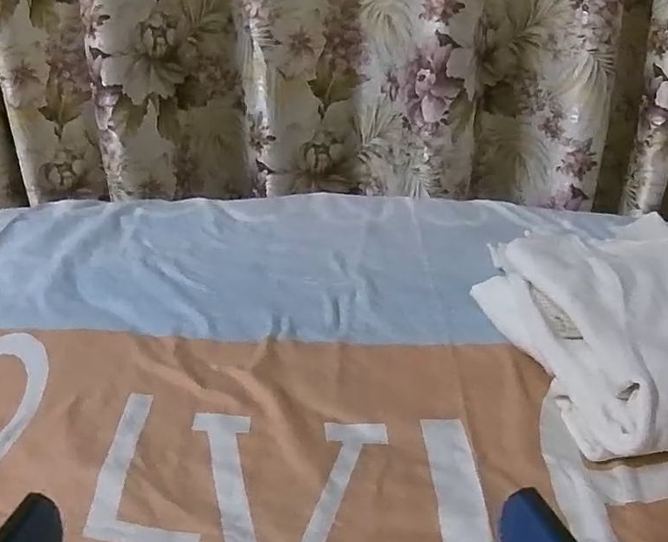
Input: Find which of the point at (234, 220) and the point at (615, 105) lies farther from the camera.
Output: The point at (615, 105).
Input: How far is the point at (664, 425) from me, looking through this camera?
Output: 0.248 m.
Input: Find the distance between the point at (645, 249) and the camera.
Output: 0.409 m.
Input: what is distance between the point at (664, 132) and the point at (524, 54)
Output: 0.230 m.
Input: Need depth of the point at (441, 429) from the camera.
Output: 0.300 m.
